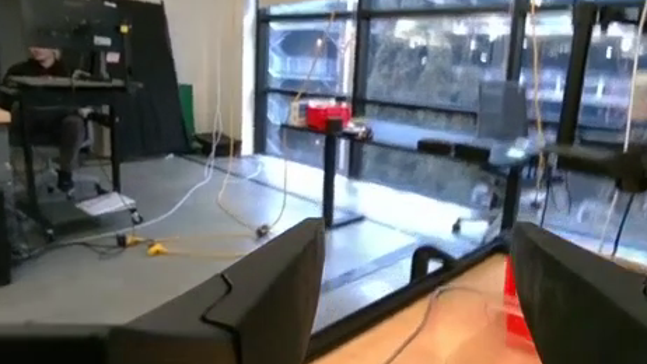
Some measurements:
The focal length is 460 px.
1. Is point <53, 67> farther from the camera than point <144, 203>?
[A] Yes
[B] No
[B]
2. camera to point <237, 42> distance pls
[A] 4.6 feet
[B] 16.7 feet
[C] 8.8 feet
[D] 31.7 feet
[B]
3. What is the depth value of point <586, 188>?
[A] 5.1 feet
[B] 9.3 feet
[B]
